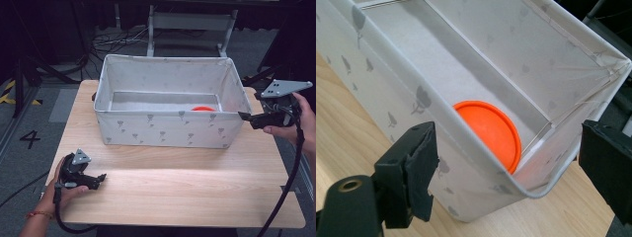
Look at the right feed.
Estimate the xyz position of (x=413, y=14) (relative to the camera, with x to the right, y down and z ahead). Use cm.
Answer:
(-13.6, -23.6, 49.7)

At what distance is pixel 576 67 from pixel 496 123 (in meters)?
0.17

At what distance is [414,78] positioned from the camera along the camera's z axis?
0.18 meters

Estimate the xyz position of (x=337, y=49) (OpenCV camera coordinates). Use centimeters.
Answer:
(-17.0, -8.6, 28.1)

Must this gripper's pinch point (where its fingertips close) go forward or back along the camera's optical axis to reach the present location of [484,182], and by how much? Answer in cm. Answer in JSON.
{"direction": "forward", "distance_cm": 6.5}

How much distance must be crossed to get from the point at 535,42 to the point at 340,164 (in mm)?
367

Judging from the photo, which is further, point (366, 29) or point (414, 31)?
point (414, 31)

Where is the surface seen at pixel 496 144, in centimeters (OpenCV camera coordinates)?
(3.9, 4.5, 36.6)

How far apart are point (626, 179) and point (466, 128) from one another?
11.0cm

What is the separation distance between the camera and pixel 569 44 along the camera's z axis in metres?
0.34

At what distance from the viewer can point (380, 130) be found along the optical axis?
345 millimetres

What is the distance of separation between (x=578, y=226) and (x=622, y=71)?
10.14 inches

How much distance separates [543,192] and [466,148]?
65 mm

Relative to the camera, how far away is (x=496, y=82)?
0.46 m

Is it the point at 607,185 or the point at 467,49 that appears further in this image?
the point at 467,49

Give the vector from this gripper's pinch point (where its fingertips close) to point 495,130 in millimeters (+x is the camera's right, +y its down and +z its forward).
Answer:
(20, 15, 267)

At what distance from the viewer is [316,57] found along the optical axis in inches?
15.07

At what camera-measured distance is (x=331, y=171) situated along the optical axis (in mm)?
300

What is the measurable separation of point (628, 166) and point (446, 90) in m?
0.37

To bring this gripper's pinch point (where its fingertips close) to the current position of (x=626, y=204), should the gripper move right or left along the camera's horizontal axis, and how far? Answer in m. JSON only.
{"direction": "right", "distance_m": 0.031}

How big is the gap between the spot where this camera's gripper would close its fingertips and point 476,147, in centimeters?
5.2

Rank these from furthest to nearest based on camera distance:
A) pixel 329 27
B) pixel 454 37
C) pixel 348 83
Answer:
pixel 454 37 → pixel 348 83 → pixel 329 27

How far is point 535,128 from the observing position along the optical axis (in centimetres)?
42.2

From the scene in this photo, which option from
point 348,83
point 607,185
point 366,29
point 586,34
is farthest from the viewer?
point 348,83

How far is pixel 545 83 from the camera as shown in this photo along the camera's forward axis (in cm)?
41.2

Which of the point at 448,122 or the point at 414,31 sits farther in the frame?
the point at 414,31

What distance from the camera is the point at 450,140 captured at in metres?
0.18
